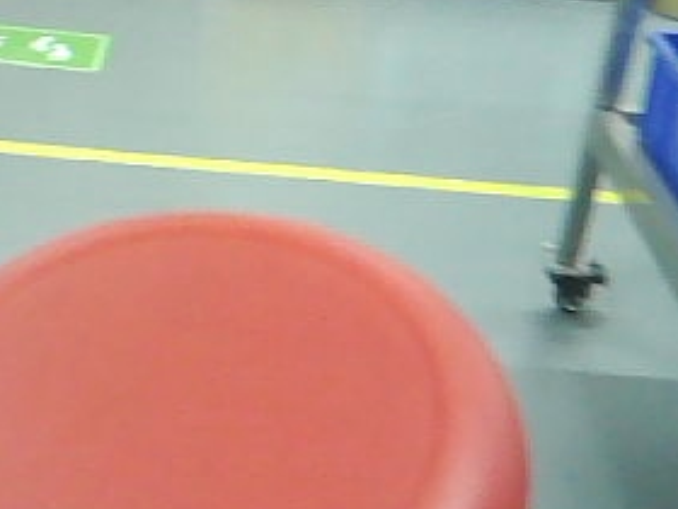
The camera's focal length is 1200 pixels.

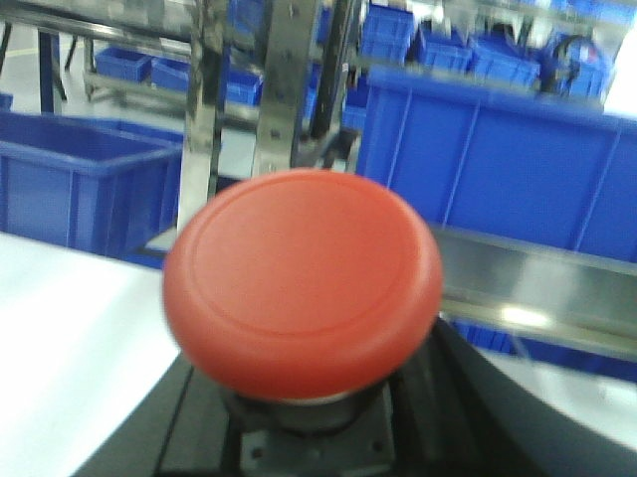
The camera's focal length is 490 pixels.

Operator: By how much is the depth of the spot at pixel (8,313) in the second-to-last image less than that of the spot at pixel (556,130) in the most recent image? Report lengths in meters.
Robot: 0.40m
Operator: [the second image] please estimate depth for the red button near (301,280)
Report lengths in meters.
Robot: 0.08m
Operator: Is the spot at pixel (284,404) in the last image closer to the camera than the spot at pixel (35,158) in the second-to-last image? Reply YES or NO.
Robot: YES
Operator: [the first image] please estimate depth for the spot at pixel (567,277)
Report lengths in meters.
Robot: 2.19m
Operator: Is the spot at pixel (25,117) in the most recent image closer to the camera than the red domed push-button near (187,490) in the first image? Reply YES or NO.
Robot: NO
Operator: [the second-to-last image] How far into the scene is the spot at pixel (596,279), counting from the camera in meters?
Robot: 2.20m
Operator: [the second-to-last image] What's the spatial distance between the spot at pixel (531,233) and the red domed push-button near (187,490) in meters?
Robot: 2.48m
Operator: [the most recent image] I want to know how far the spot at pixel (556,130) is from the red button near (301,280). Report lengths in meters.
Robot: 0.48m
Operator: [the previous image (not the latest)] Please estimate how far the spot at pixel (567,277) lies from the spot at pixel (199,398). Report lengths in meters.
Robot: 2.15m
